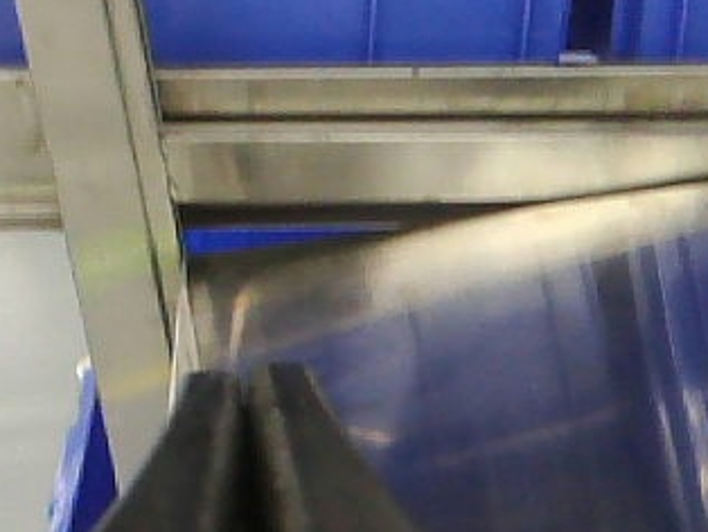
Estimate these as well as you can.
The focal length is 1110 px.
Operator: Need depth of point (382,244) from the camera. Tell me briefly.
Robot: 634 mm.
Operator: Need depth of point (443,519) from the camera. Tell me briefly.
Robot: 409 mm.
Operator: Need depth of point (201,411) from the camera. Tell me briefly.
Robot: 105 mm.
Operator: Need depth of point (201,521) from the camera. Tell me briefly.
Robot: 87 mm.
Operator: Need depth of point (670,521) from the camera. Tell me briefly.
Robot: 400 mm.
Operator: Need depth of point (226,508) from the camera. Tell me briefly.
Robot: 93 mm.
Operator: Determine whether point (158,19) is positioned at a distance of less than 1000 mm from the camera. True or false?
Robot: true
Operator: Find the distance between point (201,411) and point (201,521). Answer in a sentence.
Robot: They're about 19 mm apart.
